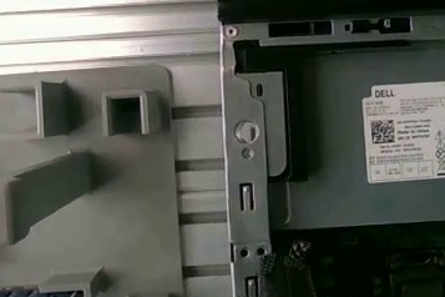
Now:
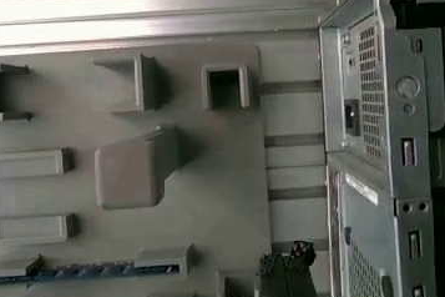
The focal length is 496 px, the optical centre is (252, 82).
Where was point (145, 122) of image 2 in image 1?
[54, 147]
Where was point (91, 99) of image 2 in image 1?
[3, 123]
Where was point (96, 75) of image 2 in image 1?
[9, 99]
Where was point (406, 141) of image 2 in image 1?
[245, 186]
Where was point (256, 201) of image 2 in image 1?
[166, 225]
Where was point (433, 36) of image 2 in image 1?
[273, 80]
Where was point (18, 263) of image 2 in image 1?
out of view
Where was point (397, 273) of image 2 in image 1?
out of view
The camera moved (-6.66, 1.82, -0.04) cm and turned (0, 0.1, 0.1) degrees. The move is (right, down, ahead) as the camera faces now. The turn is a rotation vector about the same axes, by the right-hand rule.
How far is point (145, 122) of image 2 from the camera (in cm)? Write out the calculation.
In image 1: (54, 147)
Lens distortion: small
Without the rotation = (54, 147) rotated by (0, -0.1, -0.1) degrees = (53, 147)
Parallax in x = 53 - 145 = -92 px
Pixels from centre = 53 - 252 = -199 px
Depth = (focal length × move right - pixels from centre × move ahead) / parallax = (496 × (-6.66) - (-199) × (-0.04)) / (-92) = (-3303.36 - 7.96) / (-92) = -3311.32 / (-92) = 36.0 cm
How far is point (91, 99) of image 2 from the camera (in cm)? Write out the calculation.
In image 1: (3, 123)
Lens distortion: small
Without the rotation = (3, 123) rotated by (0, -0.1, -0.1) degrees = (2, 123)
Parallax in x = 2 - 91 = -89 px
Pixels from centre = 2 - 252 = -250 px
Depth = (focal length × move right - pixels from centre × move ahead) / parallax = (496 × (-6.66) - (-250) × (-0.04)) / (-89) = (-3303.36 - 10) / (-89) = -3313.36 / (-89) = 37.2 cm
